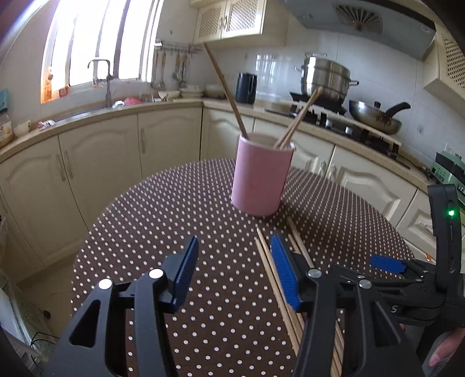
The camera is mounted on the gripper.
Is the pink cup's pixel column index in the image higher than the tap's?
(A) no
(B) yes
(B) yes
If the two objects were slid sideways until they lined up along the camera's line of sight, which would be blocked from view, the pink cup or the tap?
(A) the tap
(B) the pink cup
(A) the tap
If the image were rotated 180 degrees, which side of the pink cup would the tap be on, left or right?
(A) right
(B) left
(A) right
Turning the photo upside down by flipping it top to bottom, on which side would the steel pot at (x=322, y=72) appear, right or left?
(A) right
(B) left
(A) right
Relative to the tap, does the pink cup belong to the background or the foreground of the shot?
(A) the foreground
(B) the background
(A) the foreground
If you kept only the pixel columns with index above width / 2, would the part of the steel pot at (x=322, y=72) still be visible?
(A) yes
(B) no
(A) yes
